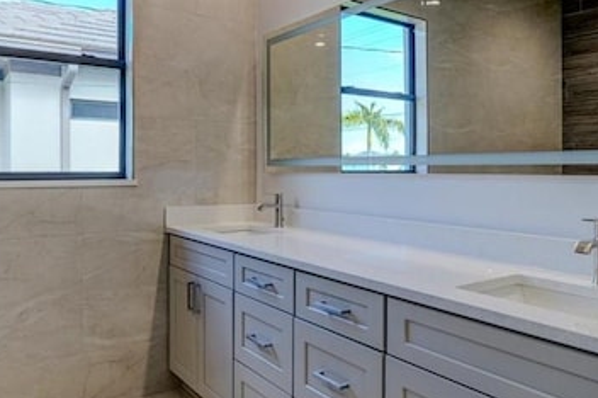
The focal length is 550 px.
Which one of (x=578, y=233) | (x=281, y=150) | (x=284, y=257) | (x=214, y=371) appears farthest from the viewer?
(x=281, y=150)

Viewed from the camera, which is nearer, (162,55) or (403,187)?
(403,187)

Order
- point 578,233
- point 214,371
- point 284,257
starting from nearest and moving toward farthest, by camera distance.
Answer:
point 578,233
point 284,257
point 214,371

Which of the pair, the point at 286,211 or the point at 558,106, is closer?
the point at 558,106

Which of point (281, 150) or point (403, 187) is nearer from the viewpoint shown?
point (403, 187)

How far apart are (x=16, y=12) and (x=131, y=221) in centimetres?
119

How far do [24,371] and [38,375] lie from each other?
2.5 inches

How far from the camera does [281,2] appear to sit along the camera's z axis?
3.07 metres

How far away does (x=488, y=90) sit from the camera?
76.7 inches

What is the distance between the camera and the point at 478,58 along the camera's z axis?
1.99 m

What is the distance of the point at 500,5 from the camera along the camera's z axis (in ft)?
6.15

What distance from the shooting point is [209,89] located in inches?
123

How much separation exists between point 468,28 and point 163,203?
1.84 m

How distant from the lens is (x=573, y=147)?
168 centimetres

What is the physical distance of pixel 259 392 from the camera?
223cm

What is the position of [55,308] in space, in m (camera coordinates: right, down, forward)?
(-1.19, 0.53, 2.76)

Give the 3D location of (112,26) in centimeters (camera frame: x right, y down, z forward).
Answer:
(-102, -95, 299)

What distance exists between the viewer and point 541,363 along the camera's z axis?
120 cm

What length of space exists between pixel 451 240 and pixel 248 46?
1.84 m

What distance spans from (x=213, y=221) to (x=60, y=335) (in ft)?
3.14

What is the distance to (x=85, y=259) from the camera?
2834mm

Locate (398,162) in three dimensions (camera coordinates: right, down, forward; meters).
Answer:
(0.43, -0.16, 2.33)

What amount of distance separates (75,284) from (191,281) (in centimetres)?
58
